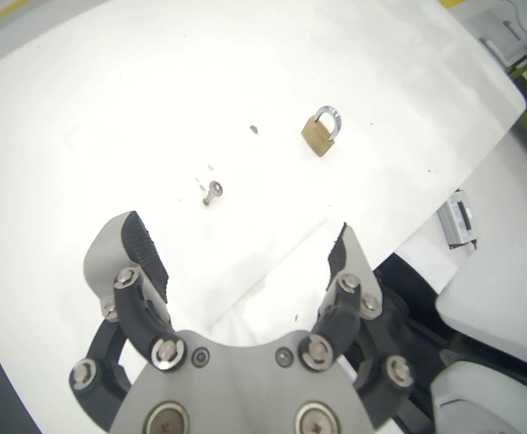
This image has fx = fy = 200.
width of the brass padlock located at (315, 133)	1.6 inches
